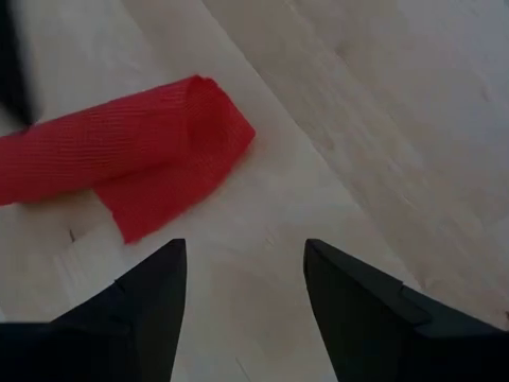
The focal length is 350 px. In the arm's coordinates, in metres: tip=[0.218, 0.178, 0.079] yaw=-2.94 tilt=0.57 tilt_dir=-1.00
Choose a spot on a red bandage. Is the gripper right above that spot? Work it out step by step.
Red bandage: at (105, 149)
Spot straight below the gripper: (267, 250)
Offset right in the image ≈ -0.080 m
Offset up in the image ≈ 0.052 m
Image right, in the arm's axes = (cos(yaw), sin(yaw)) = (cos(-2.94), sin(-2.94)) = (-0.980, -0.200)
Image up, in the arm's axes = (-sin(yaw), cos(yaw)) = (0.200, -0.980)
Move = offset right × image right + offset up × image up = -0.080 × (-0.980, -0.200) + 0.052 × (0.200, -0.980) = (0.089, -0.035) m
Target = tip + move = (0.218, 0.178) + (0.089, -0.035) = (0.307, 0.143) m
Length of the move = √(0.089² + (-0.035)²) = 0.096 m
Lined up (within 0.02 m)? 0.096 ≥ 0.02, so no
